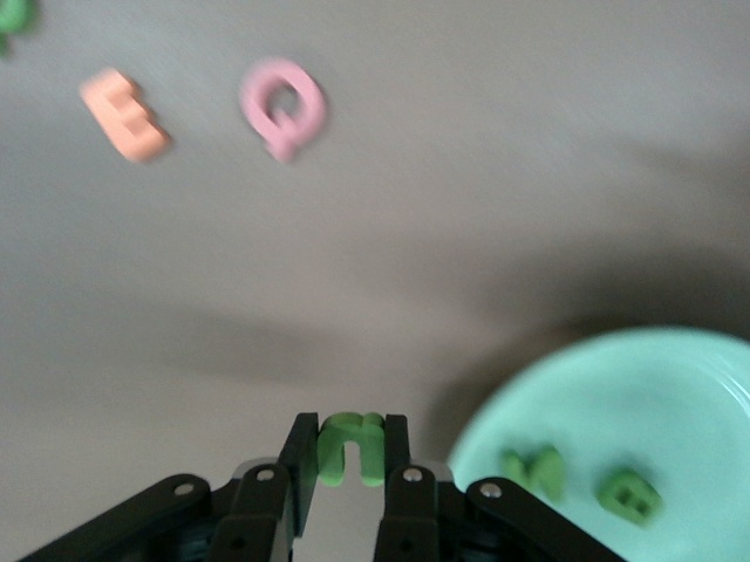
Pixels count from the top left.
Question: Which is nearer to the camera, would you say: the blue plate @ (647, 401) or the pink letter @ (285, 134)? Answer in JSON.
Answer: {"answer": "pink letter"}

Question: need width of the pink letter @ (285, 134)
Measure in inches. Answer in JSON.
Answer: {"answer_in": 1.3}

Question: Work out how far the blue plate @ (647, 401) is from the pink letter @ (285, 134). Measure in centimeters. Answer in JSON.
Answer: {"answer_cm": 22.1}

